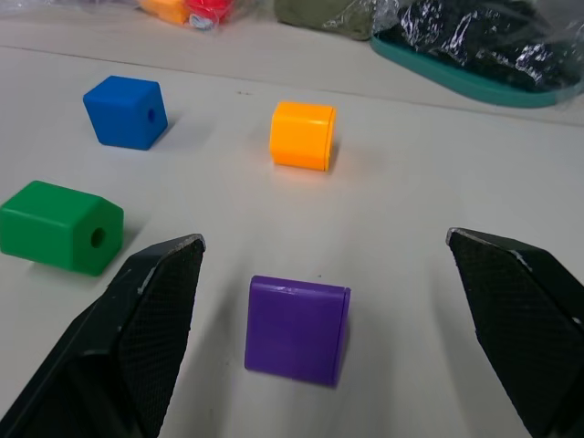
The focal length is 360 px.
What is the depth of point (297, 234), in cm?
15.5
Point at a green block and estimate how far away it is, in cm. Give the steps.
Position in the image: (56, 225)
Edge pixels: (51, 263), (70, 189)
Size in pixels = sqrt((70 - 51)**2 + (263 - 189)**2) = 76 px
Actual size ~ 2.7 cm
Distance from the camera = focal length * actual size / size in pixels = 360 * 2.7 / 76 = 12.8 cm
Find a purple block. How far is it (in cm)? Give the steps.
Position in the image: (297, 318)
Edge pixels: (248, 324), (343, 337)
Size in pixels = sqrt((343 - 248)**2 + (337 - 324)**2) = 96 px
Actual size ~ 2.9 cm
Distance from the camera = focal length * actual size / size in pixels = 360 * 2.9 / 96 = 10.9 cm
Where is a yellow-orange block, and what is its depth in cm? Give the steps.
Position in the image: (303, 127)
Edge pixels: (297, 166), (305, 103)
Size in pixels = sqrt((305 - 297)**2 + (166 - 103)**2) = 64 px
Actual size ~ 3.2 cm
Distance from the camera = focal length * actual size / size in pixels = 360 * 3.2 / 64 = 18.0 cm
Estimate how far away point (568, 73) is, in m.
0.269
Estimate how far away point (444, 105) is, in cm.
25.9
